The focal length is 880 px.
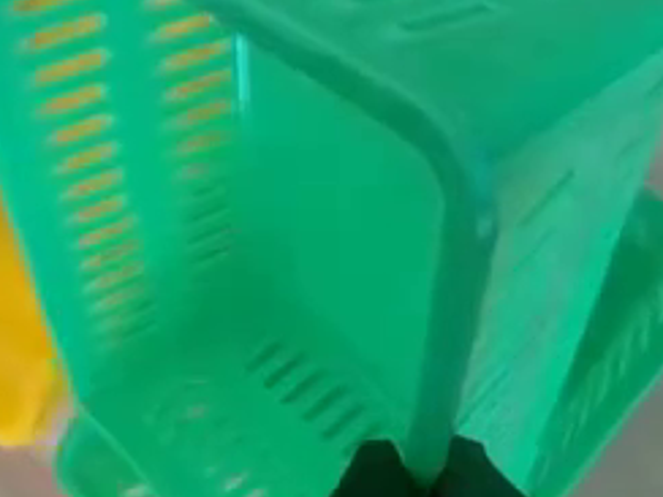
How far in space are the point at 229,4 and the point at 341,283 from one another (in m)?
0.118

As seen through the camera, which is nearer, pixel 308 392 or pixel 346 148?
pixel 346 148

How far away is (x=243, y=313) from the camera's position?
226 mm

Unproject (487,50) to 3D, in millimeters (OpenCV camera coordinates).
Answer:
(16, -20, 92)

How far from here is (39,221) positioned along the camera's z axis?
0.574ft

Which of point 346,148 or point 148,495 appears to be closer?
point 346,148

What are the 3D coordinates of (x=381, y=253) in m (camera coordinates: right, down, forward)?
(0.011, 0.002, 0.193)

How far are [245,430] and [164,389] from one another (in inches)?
0.91

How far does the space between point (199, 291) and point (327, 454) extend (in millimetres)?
52

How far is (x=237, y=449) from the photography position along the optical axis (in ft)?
0.675

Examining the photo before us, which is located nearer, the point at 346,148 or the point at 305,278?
the point at 346,148

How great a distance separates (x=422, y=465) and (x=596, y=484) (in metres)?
0.192

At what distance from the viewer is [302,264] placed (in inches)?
8.27

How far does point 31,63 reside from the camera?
0.513 ft

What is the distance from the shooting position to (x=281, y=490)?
19.9 centimetres

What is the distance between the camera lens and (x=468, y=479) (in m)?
0.089

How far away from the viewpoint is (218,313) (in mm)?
226

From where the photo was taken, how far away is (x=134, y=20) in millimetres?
165

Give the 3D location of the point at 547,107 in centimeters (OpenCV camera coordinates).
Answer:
(2.1, -1.3, 8.7)

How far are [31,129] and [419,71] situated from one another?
3.93 inches

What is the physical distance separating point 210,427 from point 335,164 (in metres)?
0.072
